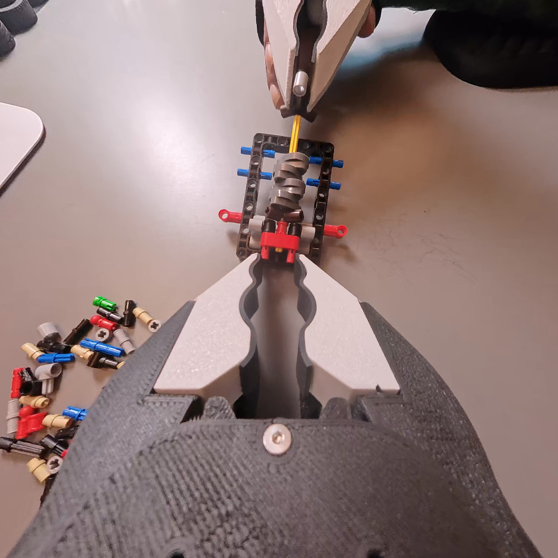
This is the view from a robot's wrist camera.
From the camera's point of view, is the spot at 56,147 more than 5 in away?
Yes
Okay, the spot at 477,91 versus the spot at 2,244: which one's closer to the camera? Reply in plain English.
The nearer to the camera, of the spot at 477,91 and the spot at 2,244, is the spot at 2,244.
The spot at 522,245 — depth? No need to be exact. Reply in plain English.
The depth at the spot at 522,245 is 7 in.
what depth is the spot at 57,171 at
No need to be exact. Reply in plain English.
The picture puts the spot at 57,171 at a depth of 7 in.
